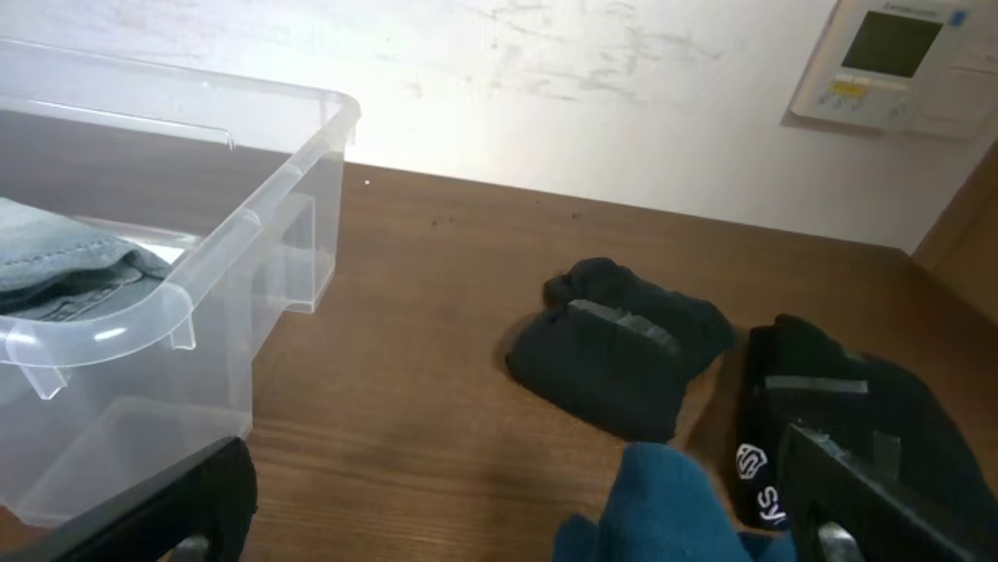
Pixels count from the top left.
The gap from the gripper tips to the blue garment at x=663, y=522 is around 9.0 cm.
